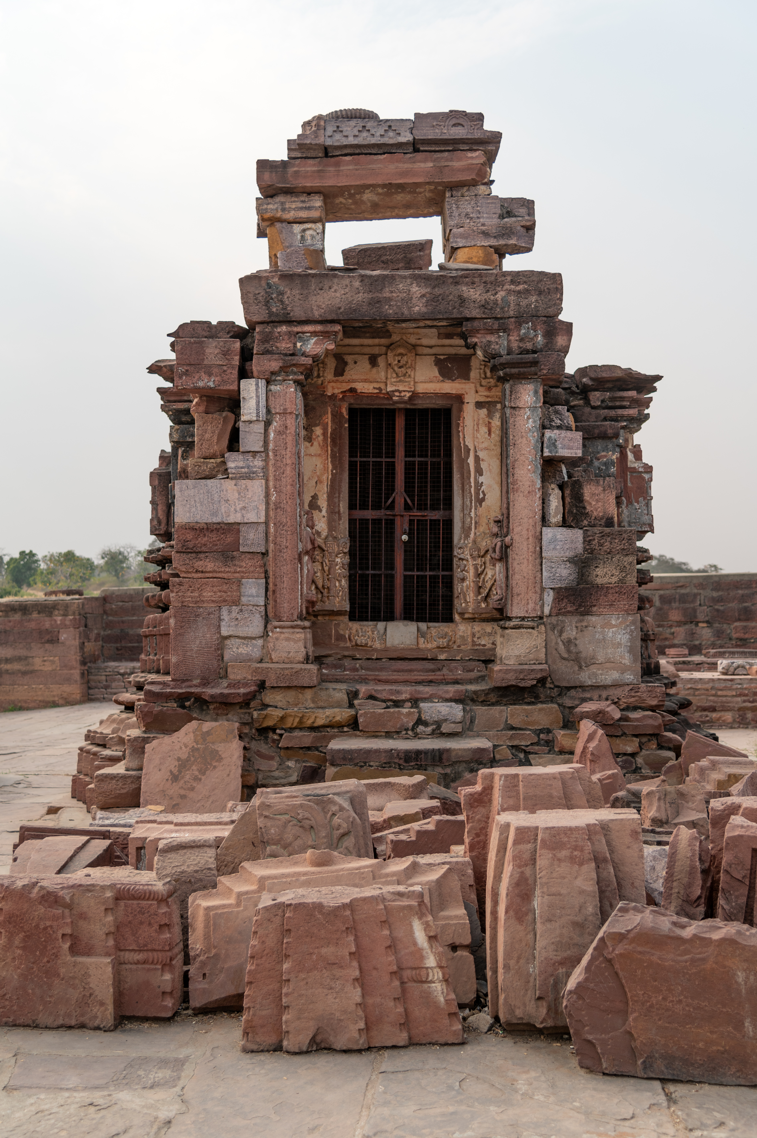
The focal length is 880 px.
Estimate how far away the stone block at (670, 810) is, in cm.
472.7
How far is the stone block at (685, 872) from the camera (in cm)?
349.4
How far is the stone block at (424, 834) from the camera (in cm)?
418.0
